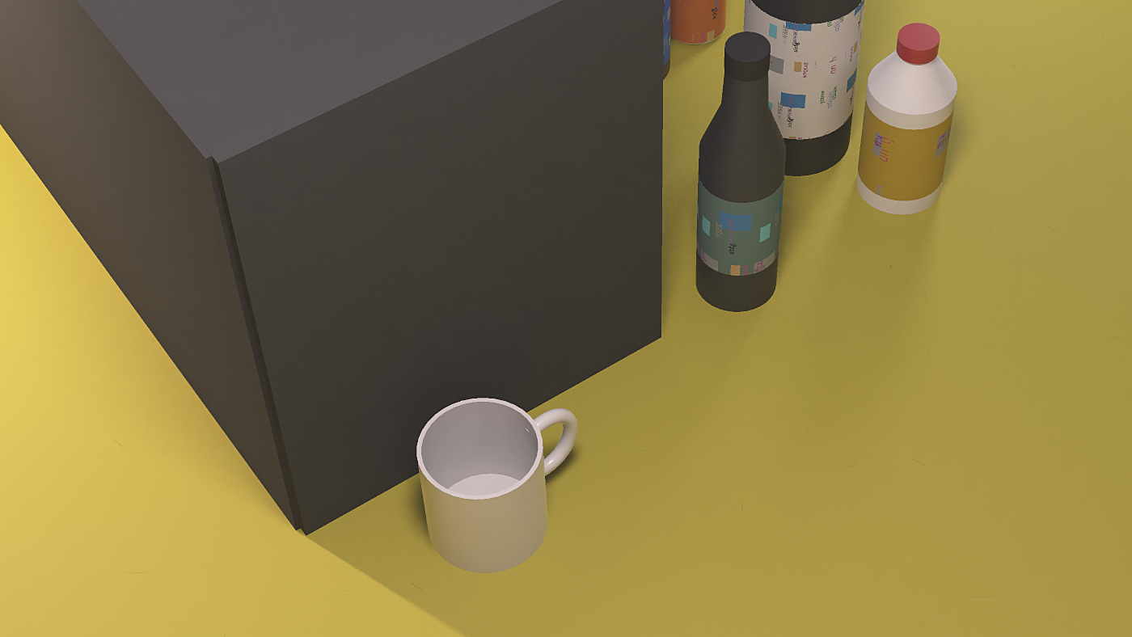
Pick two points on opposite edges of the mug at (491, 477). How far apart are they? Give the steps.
Real span ≈ 11.4 cm
Opposite edges: (478, 572), (502, 401)
Apparent span = sqrt((502 - 478)^2 + (572 - 401)^2) = 173 px
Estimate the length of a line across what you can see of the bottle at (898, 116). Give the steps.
Real span ≈ 6.4 cm
Opposite edges: (864, 112), (951, 124)
Apparent span = sqrt((951 - 864)^2 + (124 - 112)^2) = 88 px
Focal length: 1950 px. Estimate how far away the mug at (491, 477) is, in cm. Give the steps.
Distance = focal length * real span / apparent span = 1950 * 11.4 / 173 = 128.5 cm
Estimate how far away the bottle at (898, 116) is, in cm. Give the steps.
Distance = focal length * real span / apparent span = 1950 * 6.4 / 88 = 141.8 cm
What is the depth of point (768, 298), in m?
1.44
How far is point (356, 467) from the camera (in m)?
1.30
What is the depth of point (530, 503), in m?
1.26
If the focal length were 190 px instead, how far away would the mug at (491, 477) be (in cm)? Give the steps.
Distance = focal length * real span / apparent span = 190 * 11.4 / 173 = 12.5 cm
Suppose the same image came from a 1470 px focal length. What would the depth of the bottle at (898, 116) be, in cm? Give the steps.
Distance = focal length * real span / apparent span = 1470 * 6.4 / 88 = 106.9 cm
